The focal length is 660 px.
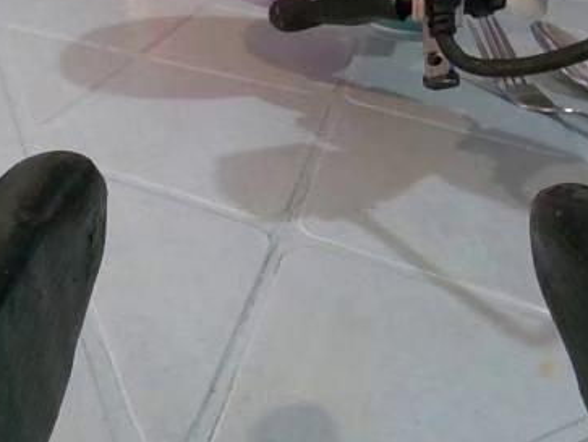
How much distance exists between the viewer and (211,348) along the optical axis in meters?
0.186

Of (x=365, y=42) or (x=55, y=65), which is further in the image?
(x=365, y=42)

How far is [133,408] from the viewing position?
16.8cm

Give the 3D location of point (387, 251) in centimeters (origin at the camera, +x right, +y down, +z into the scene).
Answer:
(3.2, 1.0, 23.0)

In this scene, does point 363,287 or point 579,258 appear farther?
point 363,287

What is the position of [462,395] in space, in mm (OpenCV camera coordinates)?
(45, 47, 183)

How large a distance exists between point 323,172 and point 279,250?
0.056 m

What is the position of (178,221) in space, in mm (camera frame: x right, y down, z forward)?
(-41, 0, 233)

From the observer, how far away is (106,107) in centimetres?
29.7

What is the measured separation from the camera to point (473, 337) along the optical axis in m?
0.201

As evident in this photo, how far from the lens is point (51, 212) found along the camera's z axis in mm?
79

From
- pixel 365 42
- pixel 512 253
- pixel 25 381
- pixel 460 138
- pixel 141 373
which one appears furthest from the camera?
pixel 365 42

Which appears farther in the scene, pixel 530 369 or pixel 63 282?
pixel 530 369

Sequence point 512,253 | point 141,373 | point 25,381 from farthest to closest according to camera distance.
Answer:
1. point 512,253
2. point 141,373
3. point 25,381

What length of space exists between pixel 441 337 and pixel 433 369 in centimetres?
1.3

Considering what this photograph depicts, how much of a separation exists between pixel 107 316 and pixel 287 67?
0.678ft

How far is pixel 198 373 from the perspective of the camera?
17.9cm

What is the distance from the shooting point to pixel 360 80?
13.83 inches

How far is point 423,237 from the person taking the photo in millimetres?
239

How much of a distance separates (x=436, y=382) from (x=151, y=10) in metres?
0.326

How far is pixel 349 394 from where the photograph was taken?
179 millimetres

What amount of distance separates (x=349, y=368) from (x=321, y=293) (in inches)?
1.18

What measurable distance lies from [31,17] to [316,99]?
0.197m
